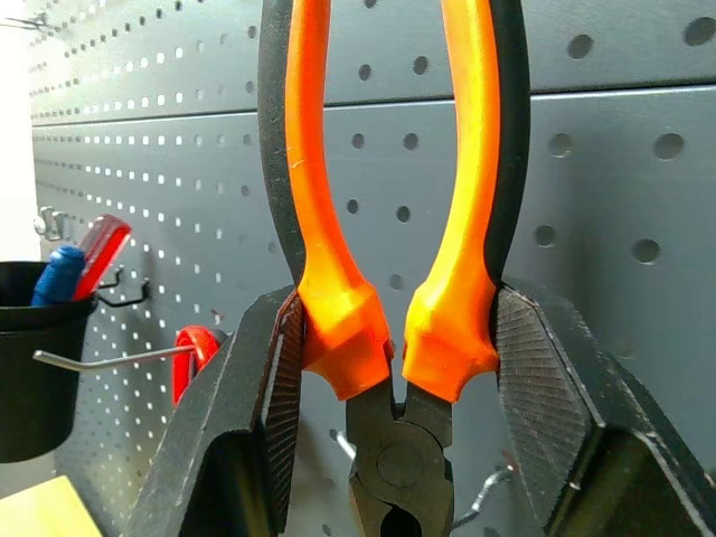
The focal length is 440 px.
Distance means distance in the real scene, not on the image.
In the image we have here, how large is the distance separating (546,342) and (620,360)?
0.238ft

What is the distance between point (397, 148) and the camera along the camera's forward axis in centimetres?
16.3

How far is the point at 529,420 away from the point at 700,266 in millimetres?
71

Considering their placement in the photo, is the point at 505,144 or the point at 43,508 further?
the point at 43,508

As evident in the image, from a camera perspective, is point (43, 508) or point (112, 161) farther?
point (43, 508)

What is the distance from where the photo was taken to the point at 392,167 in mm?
165

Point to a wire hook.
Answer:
[486, 490]

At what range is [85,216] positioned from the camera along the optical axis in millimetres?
401

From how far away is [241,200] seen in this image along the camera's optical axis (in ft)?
0.763

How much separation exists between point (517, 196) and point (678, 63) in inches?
2.58

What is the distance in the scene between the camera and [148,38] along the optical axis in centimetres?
28.6

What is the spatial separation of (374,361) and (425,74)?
0.108m

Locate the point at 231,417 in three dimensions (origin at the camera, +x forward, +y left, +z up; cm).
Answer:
(6.1, 1.7, -2.1)

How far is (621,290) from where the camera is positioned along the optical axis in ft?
0.403

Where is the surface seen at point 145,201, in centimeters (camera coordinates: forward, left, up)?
(30.8, 14.7, 4.5)

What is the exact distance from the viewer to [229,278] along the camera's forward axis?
24.7 centimetres

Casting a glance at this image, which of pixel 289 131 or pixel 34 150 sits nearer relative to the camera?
pixel 289 131

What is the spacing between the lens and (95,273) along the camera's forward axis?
26.6 centimetres
